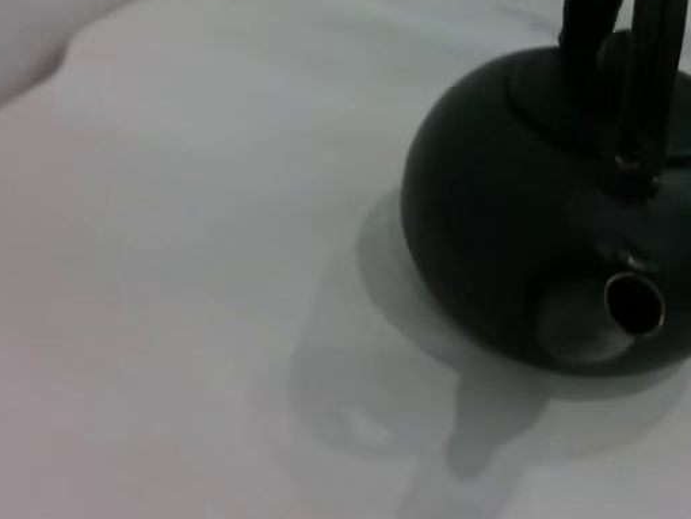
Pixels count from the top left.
Q: What's the depth of the teapot @ (594,225) in this frame?
Options: 53.8 centimetres | 23.8 centimetres | 35.8 centimetres
A: 23.8 centimetres
Q: Next: pixel (118,22) or pixel (629,351), which is closer to the camera?
Options: pixel (629,351) | pixel (118,22)
A: pixel (629,351)
Q: How far off is pixel (19,233) from the teapot @ (594,225)?
Options: 98.0 centimetres | 46.5 centimetres | 206.8 centimetres | 22.0 centimetres
A: 22.0 centimetres
Q: Let me know the depth of pixel (367,511).
Options: 15.4 centimetres | 24.8 centimetres
A: 24.8 centimetres
Q: Estimate how far from the lens pixel (255,438) is.
Options: 26.4 centimetres | 45.3 centimetres
A: 26.4 centimetres
Q: Of pixel (19,233) and pixel (354,472), which has the smaller depth?
Options: pixel (354,472) | pixel (19,233)
A: pixel (354,472)
